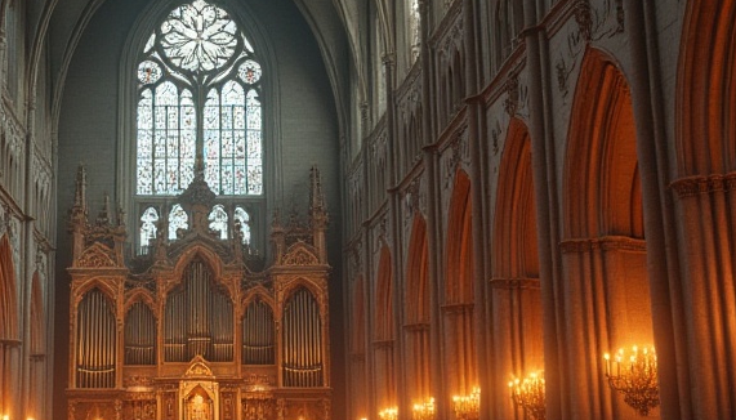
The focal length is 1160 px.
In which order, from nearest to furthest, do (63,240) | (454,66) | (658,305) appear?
(658,305) < (454,66) < (63,240)

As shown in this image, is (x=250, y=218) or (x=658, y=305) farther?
(x=250, y=218)

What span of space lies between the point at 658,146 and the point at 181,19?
1369 inches

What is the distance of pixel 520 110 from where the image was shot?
24062 mm

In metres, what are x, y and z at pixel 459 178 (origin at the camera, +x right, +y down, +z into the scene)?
(2.20, -0.79, 29.37)

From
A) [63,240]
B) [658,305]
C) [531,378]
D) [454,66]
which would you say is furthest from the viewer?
[63,240]

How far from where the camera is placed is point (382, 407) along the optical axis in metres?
39.3

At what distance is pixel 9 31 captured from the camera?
3841 cm

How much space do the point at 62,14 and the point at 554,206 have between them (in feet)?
100

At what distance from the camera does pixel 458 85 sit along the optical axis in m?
29.8

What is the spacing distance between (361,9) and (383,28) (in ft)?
16.1

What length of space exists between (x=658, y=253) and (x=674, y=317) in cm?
92

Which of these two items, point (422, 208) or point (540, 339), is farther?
point (422, 208)

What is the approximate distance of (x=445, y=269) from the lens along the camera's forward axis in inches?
1183

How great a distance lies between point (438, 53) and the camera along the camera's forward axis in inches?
1248

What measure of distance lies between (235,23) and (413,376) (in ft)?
66.7

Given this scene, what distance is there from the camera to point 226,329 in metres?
46.2

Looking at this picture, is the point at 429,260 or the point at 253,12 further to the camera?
the point at 253,12

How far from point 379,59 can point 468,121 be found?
15.5 m

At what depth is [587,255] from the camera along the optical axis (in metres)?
21.3

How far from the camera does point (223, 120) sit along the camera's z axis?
49.2 metres

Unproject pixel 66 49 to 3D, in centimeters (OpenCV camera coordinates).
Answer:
(-1242, -665, 4684)

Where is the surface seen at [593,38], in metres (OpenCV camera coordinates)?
(3.68, -2.86, 20.01)
